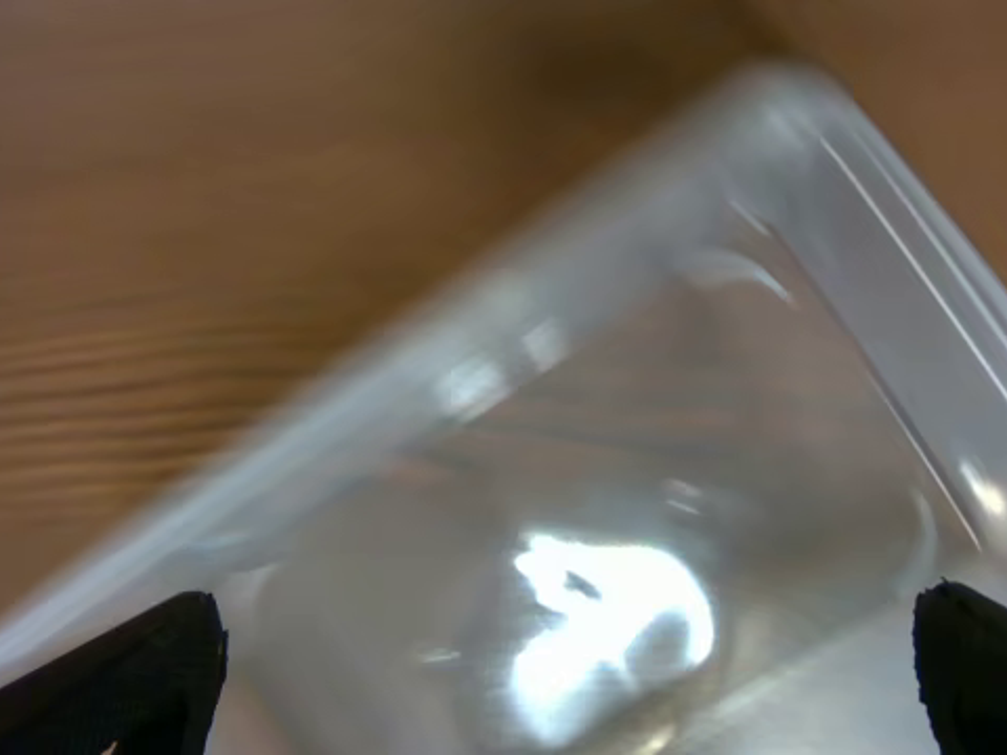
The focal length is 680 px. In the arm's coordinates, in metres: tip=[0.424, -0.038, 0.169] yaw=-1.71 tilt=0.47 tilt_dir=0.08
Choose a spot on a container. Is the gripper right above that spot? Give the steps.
Container: pixel (577, 535)
Where the gripper would land: (636, 462)
Error right in the picture ≈ -0.024 m
Error up in the picture ≈ -0.032 m
Picture right, in the arm's axes = (cos(yaw), sin(yaw)) = (cos(-1.71), sin(-1.71)) = (-0.139, -0.990)
Picture up, in the arm's axes = (-sin(yaw), cos(yaw)) = (0.990, -0.139)
Move = error right · picture right + error up · picture up = -0.024 · (-0.139, -0.990) + (-0.032) · (0.990, -0.139) = (-0.028, 0.028) m
Target = tip + move = (0.424, -0.038) + (-0.028, 0.028) = (0.396, -0.010) m
Distance to move = √((-0.028)² + 0.028²) = 0.040 m
Lined up (within 0.02 m)? 0.040 ≥ 0.02, so no
